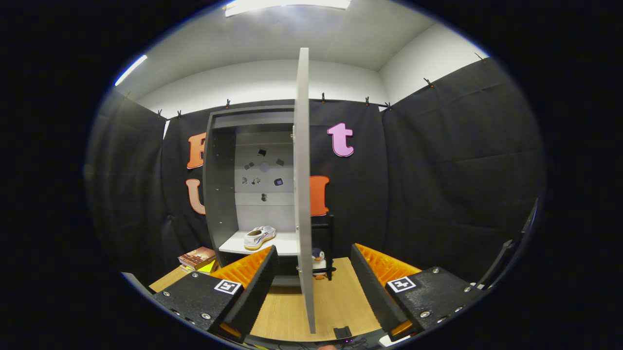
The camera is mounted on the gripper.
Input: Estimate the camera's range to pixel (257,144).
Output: about 800 millimeters
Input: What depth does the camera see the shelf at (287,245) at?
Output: about 606 millimeters
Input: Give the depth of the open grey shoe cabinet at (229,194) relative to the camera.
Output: about 685 millimeters
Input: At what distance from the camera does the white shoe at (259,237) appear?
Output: about 576 millimeters
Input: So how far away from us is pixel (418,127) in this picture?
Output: about 809 millimeters
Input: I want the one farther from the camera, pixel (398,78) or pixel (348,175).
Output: pixel (398,78)
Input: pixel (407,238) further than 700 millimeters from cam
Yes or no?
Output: yes
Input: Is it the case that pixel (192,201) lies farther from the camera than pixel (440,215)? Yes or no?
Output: yes
